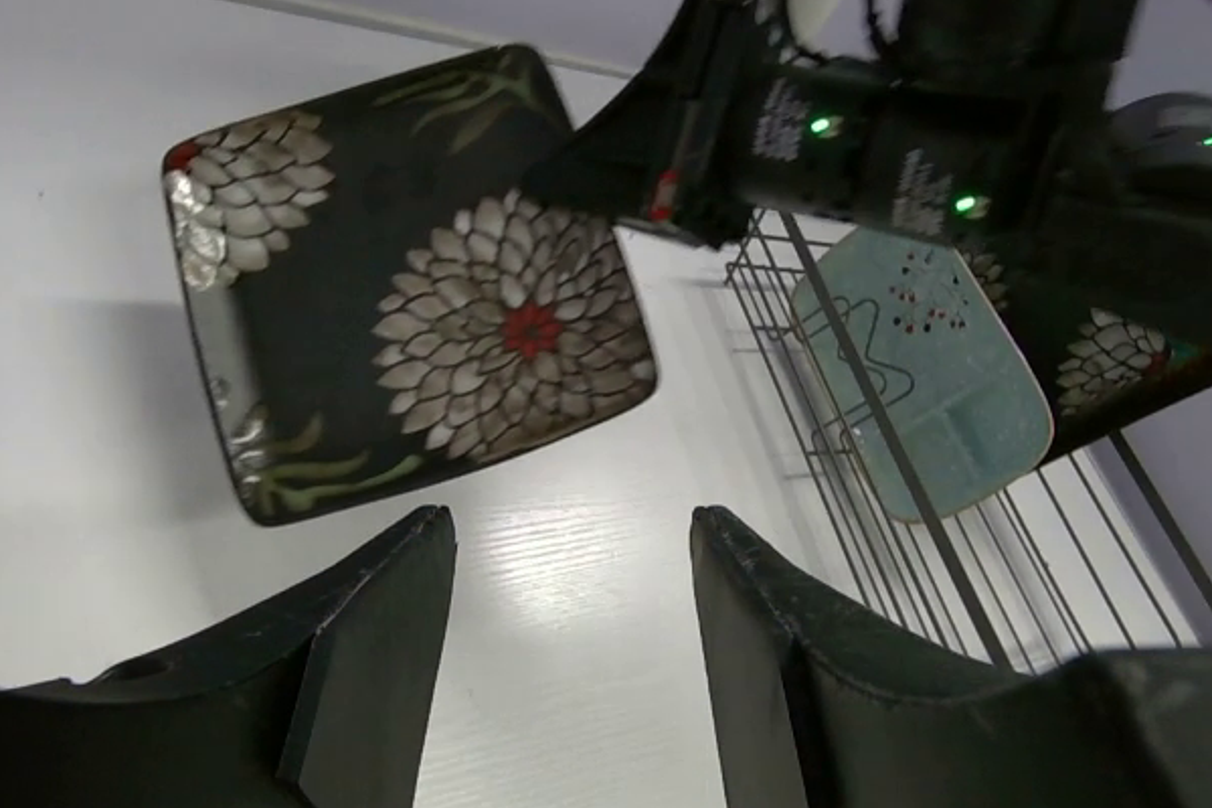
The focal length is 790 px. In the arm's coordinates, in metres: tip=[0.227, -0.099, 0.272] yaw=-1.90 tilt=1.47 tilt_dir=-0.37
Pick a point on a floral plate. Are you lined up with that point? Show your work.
Floral plate: pixel (407, 325)
Going straight down, the gripper lands at: (335, 763)
Error right in the picture ≈ -0.016 m (measured in the arm's xy plane; from this camera angle, the point appears right of the landing spot)
Error up in the picture ≈ 0.161 m
Picture right, in the arm's axes = (cos(yaw), sin(yaw)) = (cos(-1.90), sin(-1.90)) = (-0.323, -0.946)
Picture up, in the arm's axes = (-sin(yaw), cos(yaw)) = (0.946, -0.323)
Move = error right * picture right + error up * picture up = -0.016 * (-0.323, -0.946) + 0.161 * (0.946, -0.323) = (0.157, -0.037) m
Goal = tip + move = (0.227, -0.099) + (0.157, -0.037) = (0.384, -0.136) m
Distance to move = sqrt(0.157^2 + (-0.037)^2) = 0.161 m
Lined up (within 0.02 m)? 0.161 >= 0.02, so no
